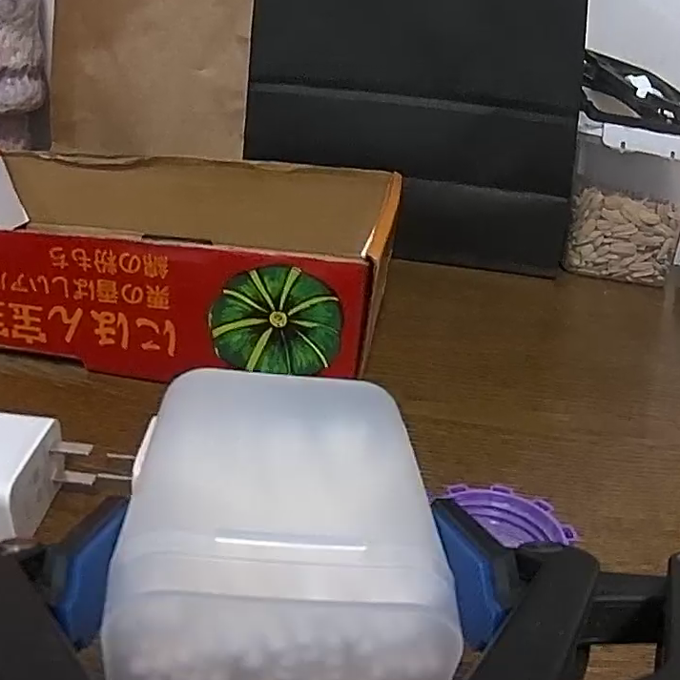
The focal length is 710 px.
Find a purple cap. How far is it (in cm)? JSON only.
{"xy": [515, 519], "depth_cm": 21.3}
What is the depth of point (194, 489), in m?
0.123
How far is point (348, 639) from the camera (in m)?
0.100
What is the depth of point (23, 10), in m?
0.562
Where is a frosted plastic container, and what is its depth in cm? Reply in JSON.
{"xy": [277, 570], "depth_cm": 10.5}
